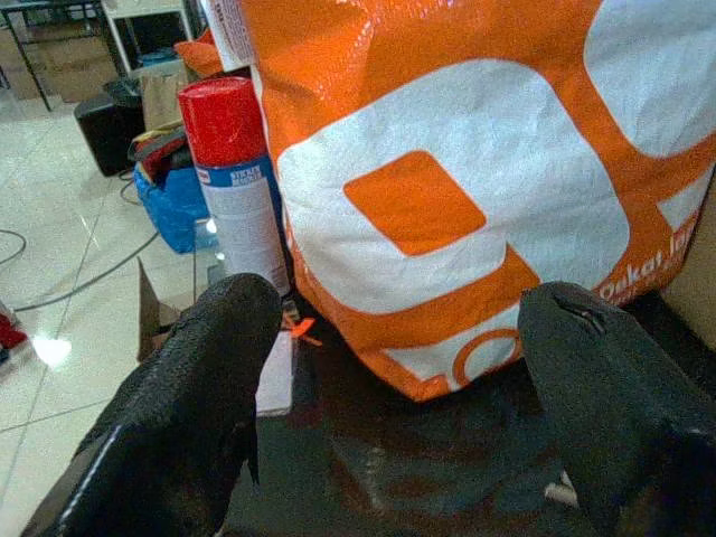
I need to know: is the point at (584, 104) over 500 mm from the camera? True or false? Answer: False.
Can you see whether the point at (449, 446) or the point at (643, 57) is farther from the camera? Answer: The point at (449, 446), I'd say.
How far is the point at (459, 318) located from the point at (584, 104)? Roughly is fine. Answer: That's roughly 139 mm.
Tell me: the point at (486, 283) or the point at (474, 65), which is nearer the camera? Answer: The closer one is the point at (474, 65).
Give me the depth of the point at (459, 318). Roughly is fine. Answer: The depth is 286 mm.
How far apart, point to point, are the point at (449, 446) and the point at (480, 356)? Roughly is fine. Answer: That's roughly 67 mm.
